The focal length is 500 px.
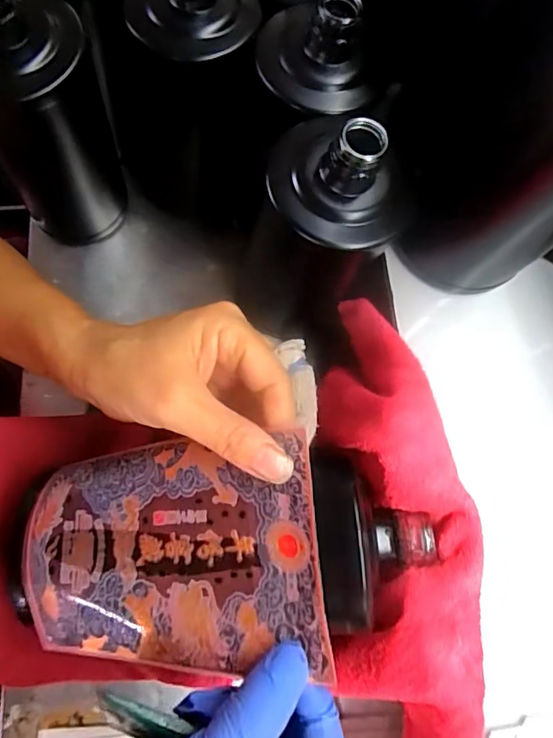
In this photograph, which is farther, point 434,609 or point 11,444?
point 11,444

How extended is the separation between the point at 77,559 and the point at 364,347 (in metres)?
0.191

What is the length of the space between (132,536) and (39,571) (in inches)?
1.85

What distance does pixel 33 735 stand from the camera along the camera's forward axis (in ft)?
1.074

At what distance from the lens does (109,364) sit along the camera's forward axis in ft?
0.730

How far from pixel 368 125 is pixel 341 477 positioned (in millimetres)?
165

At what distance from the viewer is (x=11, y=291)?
25.6cm

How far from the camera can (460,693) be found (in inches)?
9.43

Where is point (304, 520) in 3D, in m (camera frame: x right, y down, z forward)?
(0.010, 0.061, 0.221)

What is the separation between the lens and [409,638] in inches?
9.58

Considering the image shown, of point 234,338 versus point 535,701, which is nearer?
point 234,338

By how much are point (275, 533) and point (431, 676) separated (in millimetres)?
89

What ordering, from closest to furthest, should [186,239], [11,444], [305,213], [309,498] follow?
1. [309,498]
2. [305,213]
3. [11,444]
4. [186,239]

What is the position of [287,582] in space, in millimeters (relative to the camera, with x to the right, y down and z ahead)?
(3, 87, 224)

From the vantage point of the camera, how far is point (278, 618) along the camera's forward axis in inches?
8.81

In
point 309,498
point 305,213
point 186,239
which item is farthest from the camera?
point 186,239

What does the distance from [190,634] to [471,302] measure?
0.263 m

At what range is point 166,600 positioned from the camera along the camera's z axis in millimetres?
229

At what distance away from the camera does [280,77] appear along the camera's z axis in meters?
0.264

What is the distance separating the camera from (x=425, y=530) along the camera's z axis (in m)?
0.256

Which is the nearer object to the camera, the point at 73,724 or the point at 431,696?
the point at 431,696

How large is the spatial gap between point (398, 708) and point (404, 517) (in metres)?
0.181

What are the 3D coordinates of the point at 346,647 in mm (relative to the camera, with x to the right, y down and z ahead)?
(31, 129, 262)
